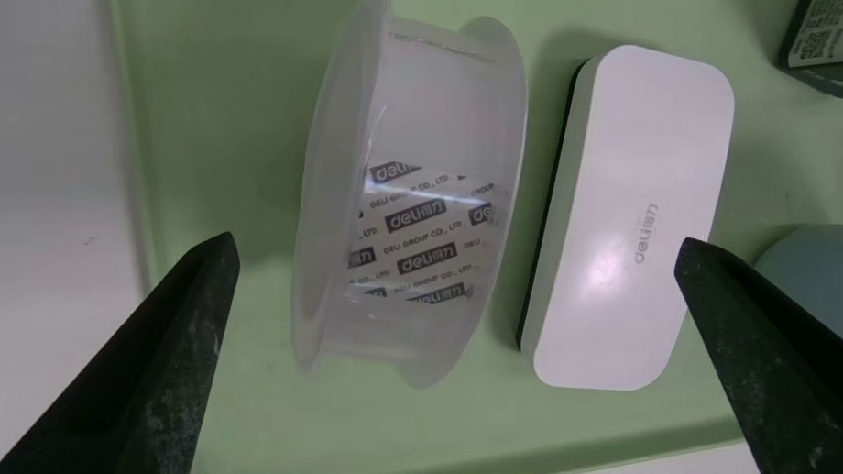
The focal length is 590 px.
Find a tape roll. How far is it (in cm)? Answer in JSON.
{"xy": [403, 214], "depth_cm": 12.4}
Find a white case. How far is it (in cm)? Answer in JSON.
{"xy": [631, 214], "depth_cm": 21.5}
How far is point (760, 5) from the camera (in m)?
0.24
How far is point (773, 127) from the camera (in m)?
0.26
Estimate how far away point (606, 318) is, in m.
0.23
